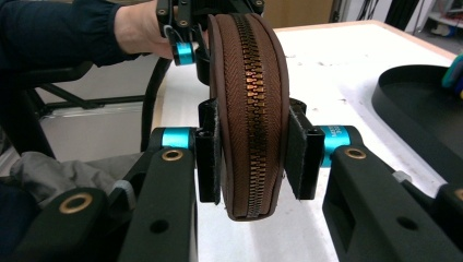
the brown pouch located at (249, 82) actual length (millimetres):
100
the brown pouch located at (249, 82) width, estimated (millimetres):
28
